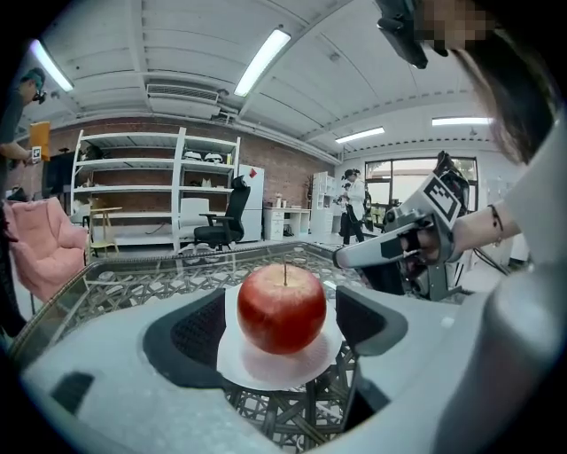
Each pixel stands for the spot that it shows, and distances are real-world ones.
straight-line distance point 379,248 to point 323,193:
4.17 meters
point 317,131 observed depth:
3.00 meters
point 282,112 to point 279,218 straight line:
2.41 meters
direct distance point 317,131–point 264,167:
1.67 meters
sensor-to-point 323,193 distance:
4.01 meters
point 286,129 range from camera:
3.14 meters
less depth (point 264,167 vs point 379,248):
point 379,248
